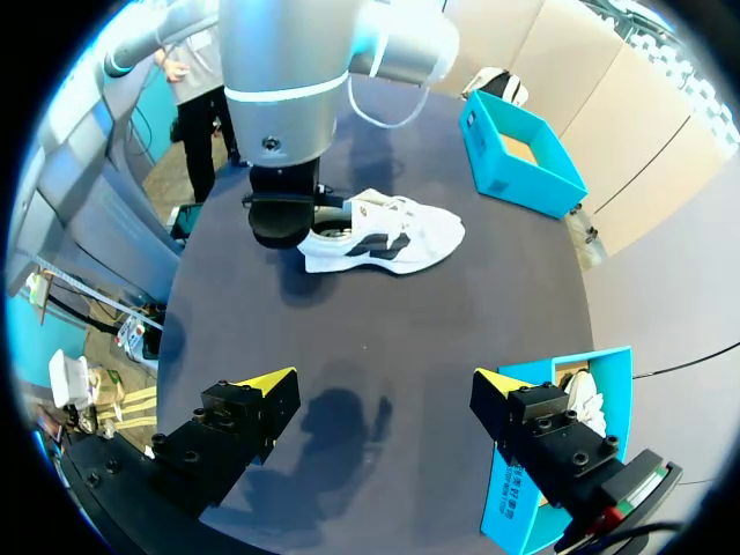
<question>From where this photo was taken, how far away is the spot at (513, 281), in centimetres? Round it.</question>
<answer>about 47 centimetres</answer>
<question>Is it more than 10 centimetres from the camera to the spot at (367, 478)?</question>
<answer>yes</answer>
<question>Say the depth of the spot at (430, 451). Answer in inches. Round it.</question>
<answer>about 13 inches</answer>
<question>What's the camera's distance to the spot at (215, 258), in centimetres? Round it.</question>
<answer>about 38 centimetres</answer>
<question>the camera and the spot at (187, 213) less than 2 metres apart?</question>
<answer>yes</answer>
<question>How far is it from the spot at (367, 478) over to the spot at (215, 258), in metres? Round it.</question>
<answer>about 0.48 metres</answer>
